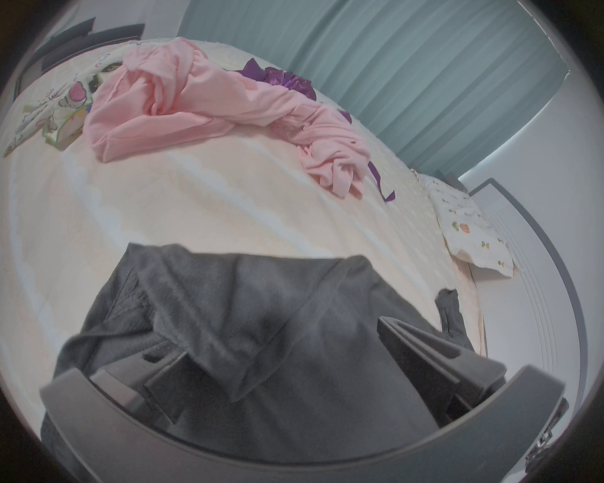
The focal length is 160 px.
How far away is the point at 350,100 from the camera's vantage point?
954 millimetres

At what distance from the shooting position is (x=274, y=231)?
0.411 feet

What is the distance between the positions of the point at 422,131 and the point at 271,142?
4.627 ft

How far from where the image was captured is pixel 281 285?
0.093 metres

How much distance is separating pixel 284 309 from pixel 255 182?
4.28 inches

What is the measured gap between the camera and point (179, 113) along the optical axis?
0.315 feet

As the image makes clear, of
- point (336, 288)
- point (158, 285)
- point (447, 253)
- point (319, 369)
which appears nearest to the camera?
point (158, 285)

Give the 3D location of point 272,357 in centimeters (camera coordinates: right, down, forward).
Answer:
(-1.5, 6.2, 7.6)

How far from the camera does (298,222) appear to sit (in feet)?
0.468

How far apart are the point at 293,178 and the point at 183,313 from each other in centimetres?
15.5

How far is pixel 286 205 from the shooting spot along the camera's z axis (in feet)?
0.477

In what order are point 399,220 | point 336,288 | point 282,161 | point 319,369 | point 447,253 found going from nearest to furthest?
point 319,369
point 336,288
point 282,161
point 399,220
point 447,253

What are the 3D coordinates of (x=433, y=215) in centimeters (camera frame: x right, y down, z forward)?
(52.4, -10.3, 53.2)

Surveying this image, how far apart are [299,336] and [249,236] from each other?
0.073 metres

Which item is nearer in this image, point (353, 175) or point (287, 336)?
point (287, 336)

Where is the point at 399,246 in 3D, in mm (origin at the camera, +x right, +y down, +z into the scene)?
(152, 8, 232)

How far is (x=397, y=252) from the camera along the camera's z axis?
219 millimetres

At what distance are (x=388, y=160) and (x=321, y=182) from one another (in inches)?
21.62

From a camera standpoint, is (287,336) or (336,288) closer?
(287,336)

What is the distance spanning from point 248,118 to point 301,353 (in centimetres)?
22.2

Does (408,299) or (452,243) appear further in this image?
(452,243)

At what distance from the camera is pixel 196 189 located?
0.346 ft

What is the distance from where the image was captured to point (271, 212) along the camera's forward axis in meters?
0.132
